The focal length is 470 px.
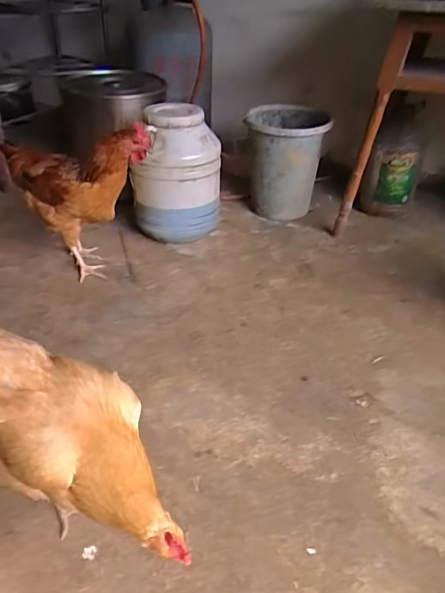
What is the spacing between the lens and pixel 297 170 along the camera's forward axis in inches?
55.75

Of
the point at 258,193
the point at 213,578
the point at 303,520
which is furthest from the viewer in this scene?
the point at 258,193

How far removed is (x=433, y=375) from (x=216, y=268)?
0.600m

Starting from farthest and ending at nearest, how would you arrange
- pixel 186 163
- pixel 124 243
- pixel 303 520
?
pixel 124 243
pixel 186 163
pixel 303 520

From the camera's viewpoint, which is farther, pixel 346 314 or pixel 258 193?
pixel 258 193

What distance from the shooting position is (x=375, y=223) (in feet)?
4.915

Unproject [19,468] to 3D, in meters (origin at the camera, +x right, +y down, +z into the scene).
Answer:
(-0.226, 0.192, 0.527)

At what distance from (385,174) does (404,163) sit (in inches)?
2.47

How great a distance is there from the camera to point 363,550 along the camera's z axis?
0.679 m

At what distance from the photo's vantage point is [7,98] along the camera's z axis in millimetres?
2238

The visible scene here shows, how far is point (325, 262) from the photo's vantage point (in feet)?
4.317

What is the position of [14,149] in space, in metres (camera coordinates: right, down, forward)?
(-0.526, -0.371, 1.194)

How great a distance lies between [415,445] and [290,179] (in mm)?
874

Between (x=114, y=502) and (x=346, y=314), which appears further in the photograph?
(x=346, y=314)

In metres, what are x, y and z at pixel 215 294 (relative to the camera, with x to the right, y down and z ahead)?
(-0.017, -0.006, 1.192)

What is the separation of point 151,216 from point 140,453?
0.850 metres

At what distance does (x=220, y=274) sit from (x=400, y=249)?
53.5 cm

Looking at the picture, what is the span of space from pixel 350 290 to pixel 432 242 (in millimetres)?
378

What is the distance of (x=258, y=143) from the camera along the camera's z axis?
1.384 meters

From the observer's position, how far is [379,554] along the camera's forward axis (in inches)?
26.59

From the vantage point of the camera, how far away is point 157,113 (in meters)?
1.248

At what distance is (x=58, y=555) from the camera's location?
2.187 ft

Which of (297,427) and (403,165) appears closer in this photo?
(297,427)
